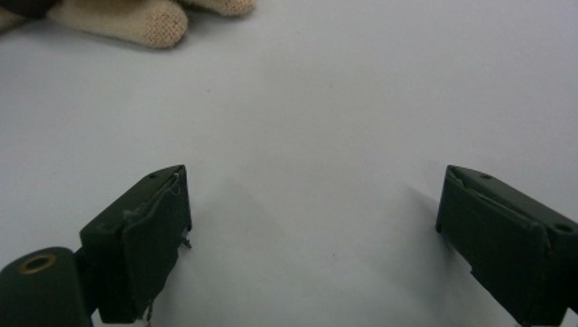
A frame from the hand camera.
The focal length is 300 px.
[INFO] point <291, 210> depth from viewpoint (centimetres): 9.2
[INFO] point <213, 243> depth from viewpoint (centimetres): 9.0
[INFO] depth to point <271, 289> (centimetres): 9.3
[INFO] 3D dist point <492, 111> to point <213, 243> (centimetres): 12.7
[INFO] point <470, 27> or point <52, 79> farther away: point <470, 27>
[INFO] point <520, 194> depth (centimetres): 6.9
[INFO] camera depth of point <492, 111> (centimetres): 12.8
